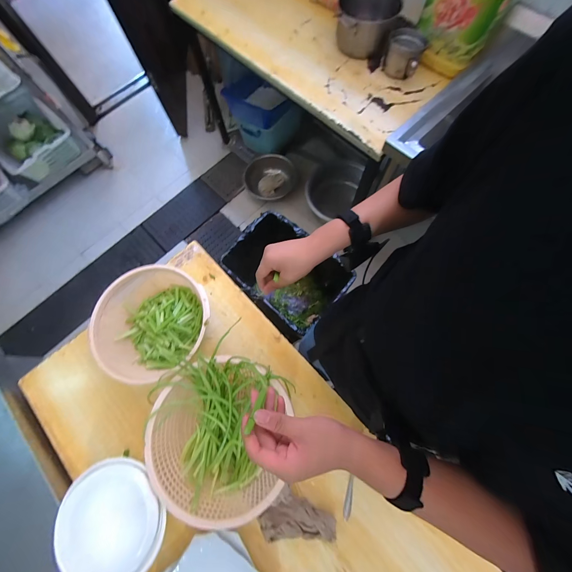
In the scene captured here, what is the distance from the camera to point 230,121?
70.06 inches

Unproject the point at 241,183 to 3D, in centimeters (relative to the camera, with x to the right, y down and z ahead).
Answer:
(-30.7, -70.9, 175.8)

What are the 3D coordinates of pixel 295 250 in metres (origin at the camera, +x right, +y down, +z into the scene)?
(0.016, -0.059, 0.426)

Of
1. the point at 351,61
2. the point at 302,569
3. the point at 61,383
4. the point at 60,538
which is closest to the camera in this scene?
the point at 60,538

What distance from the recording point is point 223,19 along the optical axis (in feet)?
3.565

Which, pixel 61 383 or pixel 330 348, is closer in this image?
pixel 330 348

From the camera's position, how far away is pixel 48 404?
66.4 cm

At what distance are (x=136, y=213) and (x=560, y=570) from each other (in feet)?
7.321

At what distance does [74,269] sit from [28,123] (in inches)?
35.76

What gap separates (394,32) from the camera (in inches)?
34.92

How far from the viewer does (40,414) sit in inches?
26.15

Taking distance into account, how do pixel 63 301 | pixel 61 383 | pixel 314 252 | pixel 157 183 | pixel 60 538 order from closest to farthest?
pixel 314 252 < pixel 60 538 < pixel 61 383 < pixel 63 301 < pixel 157 183

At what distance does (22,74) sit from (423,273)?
205.6 centimetres

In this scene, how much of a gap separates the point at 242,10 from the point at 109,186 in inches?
55.44

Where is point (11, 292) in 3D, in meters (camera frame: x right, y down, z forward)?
(-1.720, 0.040, 1.595)

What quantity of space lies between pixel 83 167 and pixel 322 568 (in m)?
2.415

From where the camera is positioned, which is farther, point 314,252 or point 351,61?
point 351,61

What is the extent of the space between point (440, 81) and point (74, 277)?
84.08 inches

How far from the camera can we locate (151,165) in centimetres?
197.4

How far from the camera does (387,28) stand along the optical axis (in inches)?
34.63

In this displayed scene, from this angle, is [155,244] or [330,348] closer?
[330,348]

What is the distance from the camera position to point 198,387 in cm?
55.5

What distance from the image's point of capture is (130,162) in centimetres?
200.6
